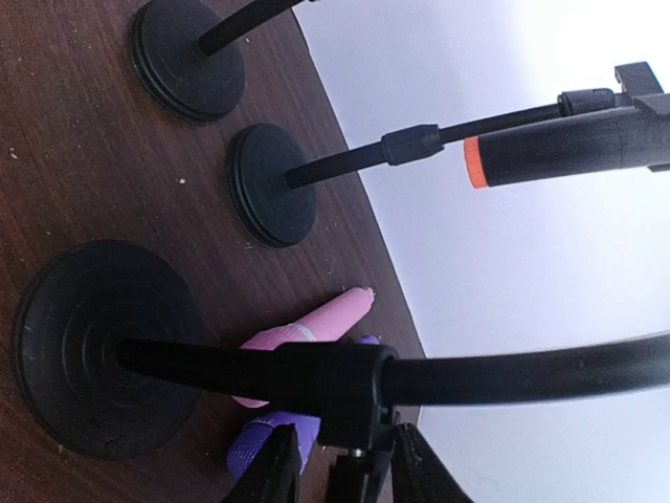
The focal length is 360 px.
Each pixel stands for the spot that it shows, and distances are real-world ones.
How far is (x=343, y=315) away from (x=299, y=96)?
0.796ft

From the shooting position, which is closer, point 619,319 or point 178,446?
point 178,446

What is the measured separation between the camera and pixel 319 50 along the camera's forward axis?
1.454 feet

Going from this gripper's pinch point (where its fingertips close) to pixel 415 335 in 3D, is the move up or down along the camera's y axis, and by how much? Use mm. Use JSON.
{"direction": "down", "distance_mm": 98}

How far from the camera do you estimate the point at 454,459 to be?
0.522m

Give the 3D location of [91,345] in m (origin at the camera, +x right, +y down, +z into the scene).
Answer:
(-0.113, 0.044, 0.130)

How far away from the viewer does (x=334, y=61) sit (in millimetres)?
446

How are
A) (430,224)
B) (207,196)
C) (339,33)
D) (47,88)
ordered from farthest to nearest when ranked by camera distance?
(430,224) > (339,33) > (207,196) > (47,88)

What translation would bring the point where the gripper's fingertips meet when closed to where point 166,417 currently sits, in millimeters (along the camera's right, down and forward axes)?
(-93, 35, 66)

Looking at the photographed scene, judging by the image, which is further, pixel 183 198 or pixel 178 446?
pixel 183 198

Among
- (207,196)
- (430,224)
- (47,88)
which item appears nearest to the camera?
(47,88)

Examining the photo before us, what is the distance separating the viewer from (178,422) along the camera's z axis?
0.164 m

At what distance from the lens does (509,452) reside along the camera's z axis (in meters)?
0.487

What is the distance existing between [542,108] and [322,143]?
0.263m

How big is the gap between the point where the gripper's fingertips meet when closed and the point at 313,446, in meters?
0.235

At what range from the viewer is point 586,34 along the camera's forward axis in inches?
12.52

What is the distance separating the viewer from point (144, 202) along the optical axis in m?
0.187

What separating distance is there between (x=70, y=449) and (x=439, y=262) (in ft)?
1.775

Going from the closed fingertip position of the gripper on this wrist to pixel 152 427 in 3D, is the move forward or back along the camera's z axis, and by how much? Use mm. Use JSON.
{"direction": "forward", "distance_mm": 56}

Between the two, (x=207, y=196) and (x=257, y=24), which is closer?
(x=257, y=24)

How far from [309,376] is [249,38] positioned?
33.5 centimetres

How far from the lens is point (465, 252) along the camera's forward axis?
0.542 metres

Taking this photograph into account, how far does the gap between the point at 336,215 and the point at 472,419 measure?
46.8 centimetres

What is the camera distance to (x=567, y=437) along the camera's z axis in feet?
1.493

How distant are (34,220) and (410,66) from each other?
1.454 ft

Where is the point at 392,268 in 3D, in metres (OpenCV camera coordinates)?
(0.080, 0.031, 0.543)

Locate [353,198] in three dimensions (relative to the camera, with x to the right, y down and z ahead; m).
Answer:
(0.017, -0.064, 0.456)
